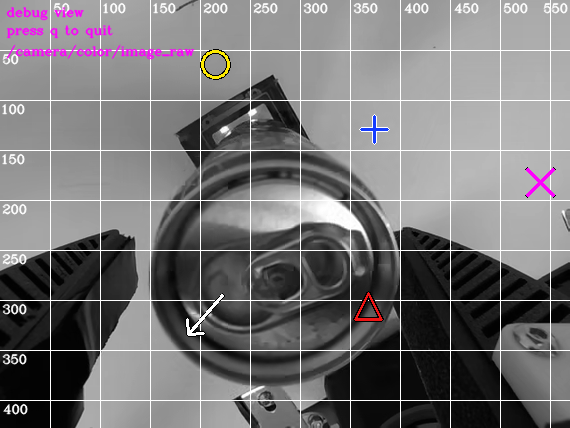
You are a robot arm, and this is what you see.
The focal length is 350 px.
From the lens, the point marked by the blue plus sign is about 22.2 cm away.
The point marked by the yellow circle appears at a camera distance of 20.6 cm.
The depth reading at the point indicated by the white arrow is 8.9 cm.
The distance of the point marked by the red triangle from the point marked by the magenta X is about 21.8 cm.
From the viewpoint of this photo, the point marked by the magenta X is 23.8 cm away.
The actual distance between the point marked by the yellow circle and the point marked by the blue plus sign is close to 10.6 cm.
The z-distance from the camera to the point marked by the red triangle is 9.1 cm.
